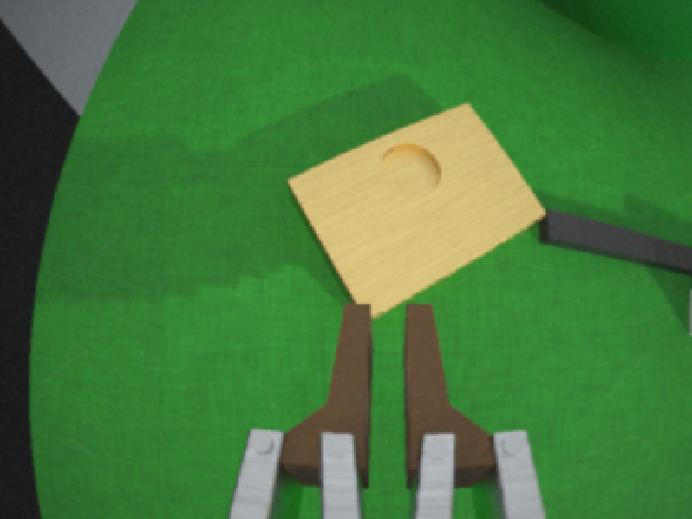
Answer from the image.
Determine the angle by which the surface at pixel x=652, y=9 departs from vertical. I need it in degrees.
18

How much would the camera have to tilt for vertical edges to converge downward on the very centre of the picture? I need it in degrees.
15

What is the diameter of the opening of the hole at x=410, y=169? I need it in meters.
0.02

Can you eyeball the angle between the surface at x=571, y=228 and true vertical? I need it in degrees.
90

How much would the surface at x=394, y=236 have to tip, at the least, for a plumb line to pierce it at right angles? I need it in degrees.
0

